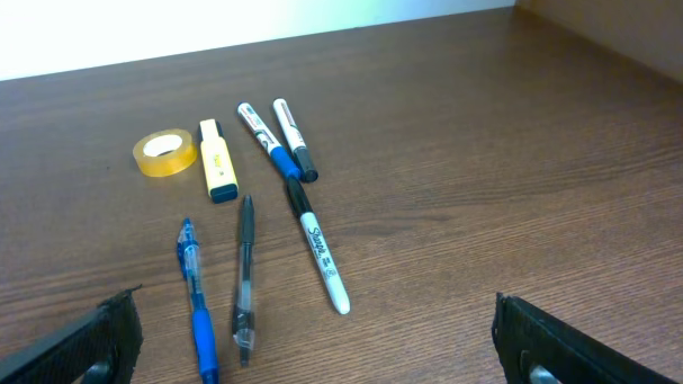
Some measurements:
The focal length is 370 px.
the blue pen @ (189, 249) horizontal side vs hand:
left
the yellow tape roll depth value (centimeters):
36.0
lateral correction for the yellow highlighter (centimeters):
left by 8.7
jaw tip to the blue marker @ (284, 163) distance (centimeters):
25.1
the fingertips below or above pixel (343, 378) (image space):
above
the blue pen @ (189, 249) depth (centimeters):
27.7
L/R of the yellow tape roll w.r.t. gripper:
left
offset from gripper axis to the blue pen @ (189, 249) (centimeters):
left by 10.0 and down by 9.2
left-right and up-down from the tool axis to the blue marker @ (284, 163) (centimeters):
left by 3.5 and down by 5.6
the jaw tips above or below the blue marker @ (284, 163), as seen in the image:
below
